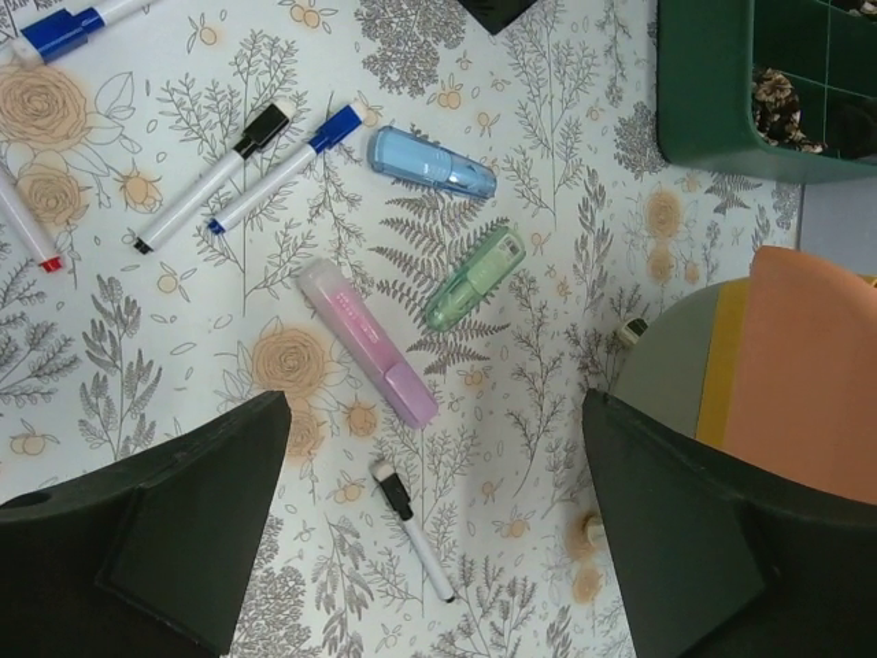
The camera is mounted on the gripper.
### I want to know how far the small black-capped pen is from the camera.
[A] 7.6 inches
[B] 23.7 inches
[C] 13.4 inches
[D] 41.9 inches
[C] 13.4 inches

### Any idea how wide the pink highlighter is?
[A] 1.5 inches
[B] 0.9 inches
[B] 0.9 inches

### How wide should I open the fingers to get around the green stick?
0.9 inches

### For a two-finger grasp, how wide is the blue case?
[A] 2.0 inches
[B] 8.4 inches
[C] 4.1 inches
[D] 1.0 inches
[D] 1.0 inches

